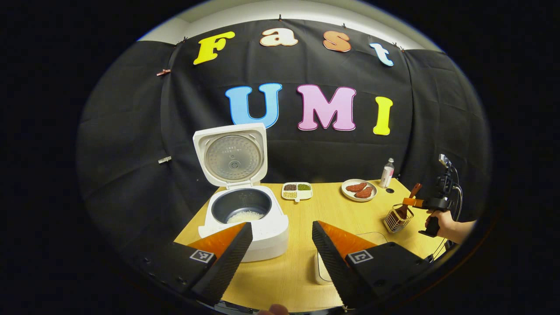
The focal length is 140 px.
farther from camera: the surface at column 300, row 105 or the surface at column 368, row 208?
Measured from the camera, the farther of the surface at column 300, row 105 and the surface at column 368, row 208 is the surface at column 300, row 105.
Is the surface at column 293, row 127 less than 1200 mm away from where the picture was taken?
Yes
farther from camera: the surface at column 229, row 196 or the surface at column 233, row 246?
Comparing the surface at column 229, row 196 with the surface at column 233, row 246, the object at greater depth is the surface at column 229, row 196.
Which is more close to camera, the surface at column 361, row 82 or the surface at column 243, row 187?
Between the surface at column 361, row 82 and the surface at column 243, row 187, the one more in the foreground is the surface at column 243, row 187.
